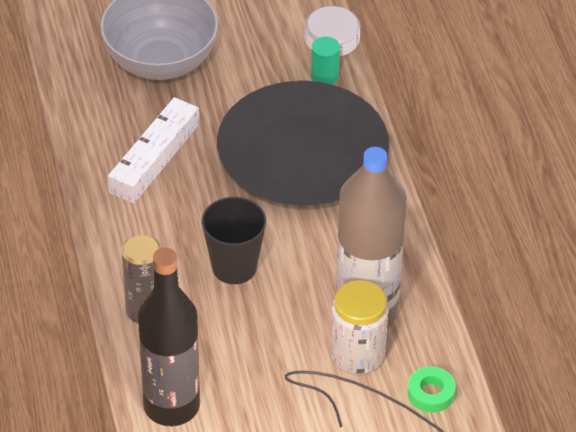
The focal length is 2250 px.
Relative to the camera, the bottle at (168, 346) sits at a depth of 2.9 m.
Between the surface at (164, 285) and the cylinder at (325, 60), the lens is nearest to the surface at (164, 285).
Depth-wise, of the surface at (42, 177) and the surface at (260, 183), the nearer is the surface at (260, 183).
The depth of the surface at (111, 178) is 3.2 m.
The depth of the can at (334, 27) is 3.4 m.
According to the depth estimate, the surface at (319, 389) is 3.0 m from the camera.
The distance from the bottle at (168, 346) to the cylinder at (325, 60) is 0.7 m.
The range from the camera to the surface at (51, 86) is 3.4 m.
